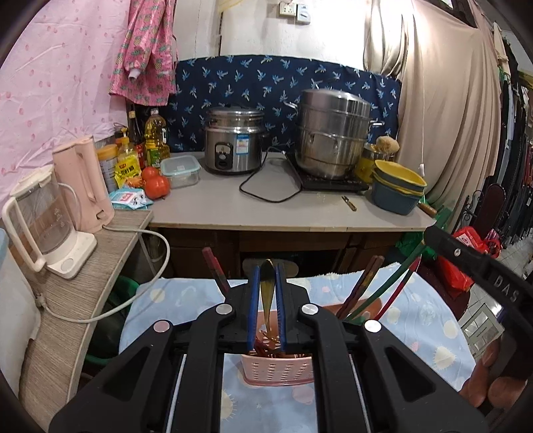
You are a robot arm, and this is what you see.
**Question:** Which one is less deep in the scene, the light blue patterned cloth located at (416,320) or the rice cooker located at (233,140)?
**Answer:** the light blue patterned cloth

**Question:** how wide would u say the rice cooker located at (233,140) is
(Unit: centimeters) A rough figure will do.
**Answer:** 22 centimeters

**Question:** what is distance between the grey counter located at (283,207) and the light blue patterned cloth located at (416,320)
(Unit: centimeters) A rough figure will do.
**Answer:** 49 centimeters

